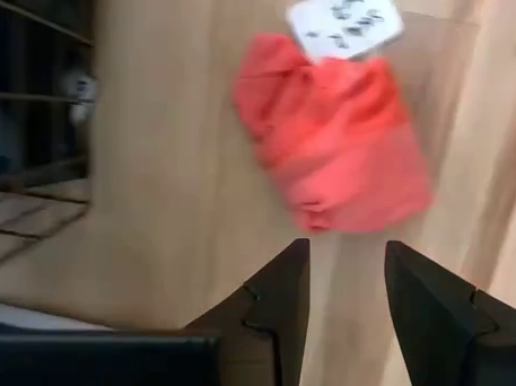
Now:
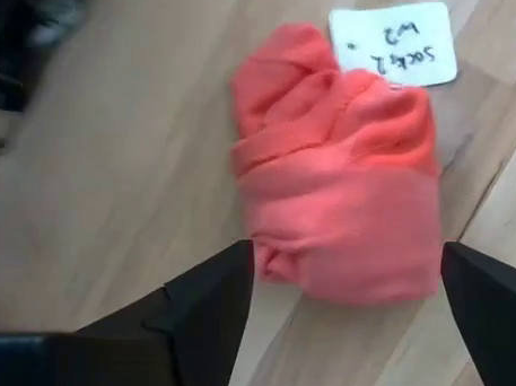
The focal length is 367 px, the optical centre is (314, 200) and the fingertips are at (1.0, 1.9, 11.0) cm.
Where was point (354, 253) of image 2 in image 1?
[367, 197]
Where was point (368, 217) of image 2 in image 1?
[370, 170]
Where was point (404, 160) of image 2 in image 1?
[382, 119]
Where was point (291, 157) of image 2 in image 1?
[299, 146]
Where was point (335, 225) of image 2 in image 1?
[349, 183]
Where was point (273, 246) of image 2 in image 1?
[310, 210]
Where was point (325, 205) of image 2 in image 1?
[336, 172]
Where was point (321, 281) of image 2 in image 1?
[350, 223]
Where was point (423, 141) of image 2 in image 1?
[392, 99]
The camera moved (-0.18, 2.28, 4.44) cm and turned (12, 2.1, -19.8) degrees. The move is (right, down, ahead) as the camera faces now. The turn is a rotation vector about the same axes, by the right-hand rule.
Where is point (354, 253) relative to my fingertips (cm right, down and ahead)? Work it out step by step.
Same point in image 1: (367, 197)
Lens distortion: small
Corrected for the turn = (367, 197) rotated by (-12, -2.1, 19.8) degrees = (339, 290)
Disparity in y = 290 - 253 = 37 px
Pixels from centre = 290 - 200 = 90 px
Depth = (focal length × move down - pixels from centre × move ahead) / disparity = (367 × 2.28 - 90 × 4.44) / 37 = (836.76 - 399.6) / 37 = 437.16 / 37 = 11.8 cm
Right of the camera = (x - centre x) × depth / focal length = (354 - 314) × 11.8 / 367 = 1.3 cm
Down from the camera = (y - centre y) × depth / focal length = (253 - 200) × 11.8 / 367 = 1.7 cm
From the fingertips = (right, down, depth) - fingertips = (1.3, 1.7, 11.8) - (1.0, 1.9, 11.0) = (0.3, -0.2, 0.8) cm
Would closing now pinch that exact spot? maybe
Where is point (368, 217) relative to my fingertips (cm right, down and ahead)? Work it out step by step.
Same point in image 1: (370, 170)
Lens distortion: small
Corrected for the turn = (370, 170) rotated by (-12, -2.1, 19.8) degrees = (351, 264)
Disparity in y = 264 - 217 = 47 px
Pixels from centre = 264 - 200 = 64 px
Depth = (focal length × move down - pixels from centre × move ahead) / disparity = (367 × 2.28 - 64 × 4.44) / 47 = (836.76 - 284.16) / 47 = 552.6 / 47 = 11.8 cm
Right of the camera = (x - centre x) × depth / focal length = (368 - 314) × 11.8 / 367 = 1.7 cm
Down from the camera = (y - centre y) × depth / focal length = (217 - 200) × 11.8 / 367 = 0.5 cm
From the fingertips = (right, down, depth) - fingertips = (1.7, 0.5, 11.8) - (1.0, 1.9, 11.0) = (0.7, -1.4, 0.8) cm
Would closing now pinch that exact spot? maybe
